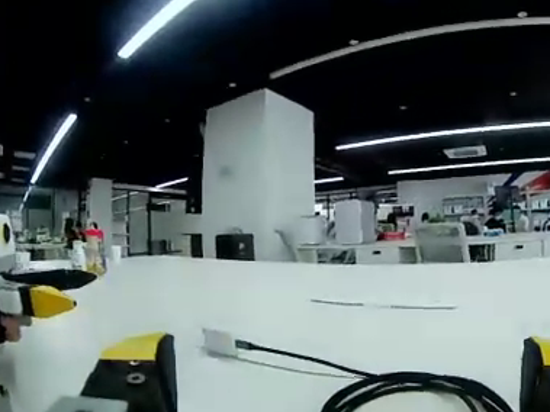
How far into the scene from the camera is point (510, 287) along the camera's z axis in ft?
1.597

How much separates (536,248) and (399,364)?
2245 mm

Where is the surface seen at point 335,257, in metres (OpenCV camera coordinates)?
(0.585, 0.503, 2.911)

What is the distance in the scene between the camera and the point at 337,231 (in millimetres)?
2779

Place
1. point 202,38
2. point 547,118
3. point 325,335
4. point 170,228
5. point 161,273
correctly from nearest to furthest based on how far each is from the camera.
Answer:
point 325,335
point 161,273
point 202,38
point 547,118
point 170,228

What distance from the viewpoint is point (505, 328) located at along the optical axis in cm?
29.4

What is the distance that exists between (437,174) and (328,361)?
5571mm

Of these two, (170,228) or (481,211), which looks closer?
(481,211)

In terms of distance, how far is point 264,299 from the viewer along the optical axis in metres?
0.662

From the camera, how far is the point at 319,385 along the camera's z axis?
0.253 metres

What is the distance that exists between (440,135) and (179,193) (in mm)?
5134

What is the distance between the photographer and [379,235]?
297.5 cm

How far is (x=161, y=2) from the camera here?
79.25 inches

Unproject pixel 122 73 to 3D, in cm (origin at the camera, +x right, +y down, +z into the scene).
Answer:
(-189.5, -152.1, 307.7)

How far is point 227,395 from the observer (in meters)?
0.241

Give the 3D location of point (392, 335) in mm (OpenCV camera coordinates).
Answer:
(150, 176, 362)

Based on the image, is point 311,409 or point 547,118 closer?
point 311,409

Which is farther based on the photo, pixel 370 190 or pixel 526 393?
pixel 370 190

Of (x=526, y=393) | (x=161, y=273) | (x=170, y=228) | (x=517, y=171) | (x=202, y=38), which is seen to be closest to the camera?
(x=526, y=393)

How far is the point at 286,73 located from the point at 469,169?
369.8 centimetres

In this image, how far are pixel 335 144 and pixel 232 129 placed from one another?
83.85 inches

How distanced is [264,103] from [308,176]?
3.650ft

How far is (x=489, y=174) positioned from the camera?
438.8 cm
